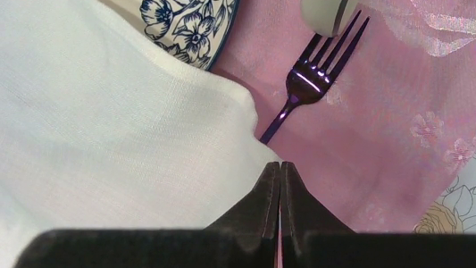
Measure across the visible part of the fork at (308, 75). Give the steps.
Real size: about 2.4 cm
Edge pixels: (293, 65), (329, 89)
Size in the image = sqrt((329 - 293)^2 + (89 - 65)^2) = 43 px
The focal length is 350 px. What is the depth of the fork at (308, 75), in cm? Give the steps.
Depth = focal length * real size / size in the image = 350 * 2.4 / 43 = 19.5 cm
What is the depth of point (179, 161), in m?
0.21
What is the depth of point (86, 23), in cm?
21.0
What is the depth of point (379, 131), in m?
0.19
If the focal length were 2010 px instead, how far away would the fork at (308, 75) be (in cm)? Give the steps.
Depth = focal length * real size / size in the image = 2010 * 2.4 / 43 = 112.2 cm
